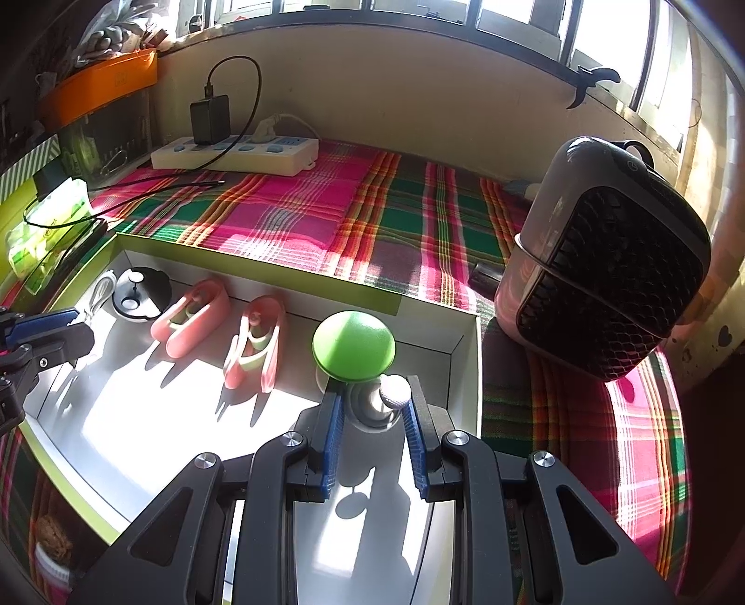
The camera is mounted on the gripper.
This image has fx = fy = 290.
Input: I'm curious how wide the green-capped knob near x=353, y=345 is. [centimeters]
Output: 3.4 cm
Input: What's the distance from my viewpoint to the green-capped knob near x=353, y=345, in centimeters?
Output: 11.4 cm
